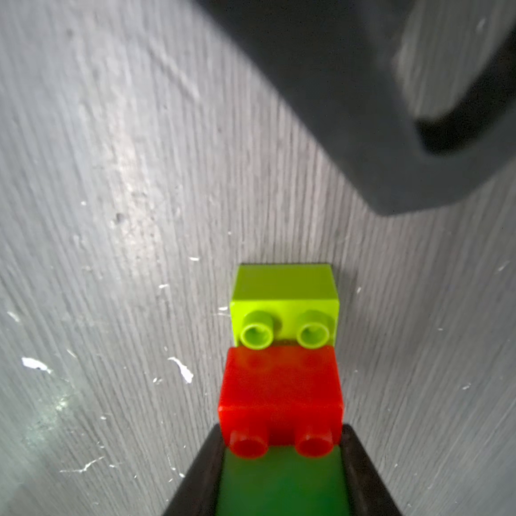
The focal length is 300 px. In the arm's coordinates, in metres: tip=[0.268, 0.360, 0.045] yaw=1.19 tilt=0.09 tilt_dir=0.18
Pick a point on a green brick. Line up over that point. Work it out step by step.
Green brick: at (283, 491)
Going straight down, the gripper lands at: (290, 355)
Error right in the picture: about -0.003 m
Error up in the picture: about 0.015 m (measured parallel to the ground, though from here the point appears below the landing spot)
Picture right, in the arm's axes = (cos(yaw), sin(yaw)) = (cos(1.19), sin(1.19)) = (0.372, 0.928)
Picture up, in the arm's axes = (-sin(yaw), cos(yaw)) = (-0.928, 0.372)
Move = error right * picture right + error up * picture up = -0.003 * (0.372, 0.928) + 0.015 * (-0.928, 0.372) = (-0.015, 0.003) m
New position = tip + move = (0.268, 0.360) + (-0.015, 0.003) = (0.253, 0.363) m
Length of the move = sqrt((-0.015)^2 + 0.003^2) = 0.015 m
Already lined up (within 0.02 m)? 0.015 < 0.02, so yes
